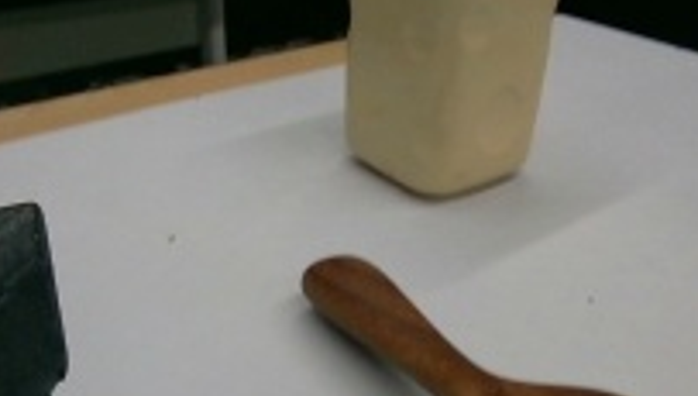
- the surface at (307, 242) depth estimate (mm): 342
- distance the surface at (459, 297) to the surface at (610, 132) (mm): 224
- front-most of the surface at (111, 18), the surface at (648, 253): surface at (648, 253)
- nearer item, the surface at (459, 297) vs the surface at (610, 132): surface at (459, 297)
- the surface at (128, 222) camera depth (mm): 351
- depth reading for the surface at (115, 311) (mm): 290
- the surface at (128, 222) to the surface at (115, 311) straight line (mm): 71
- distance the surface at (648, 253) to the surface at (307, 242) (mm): 161
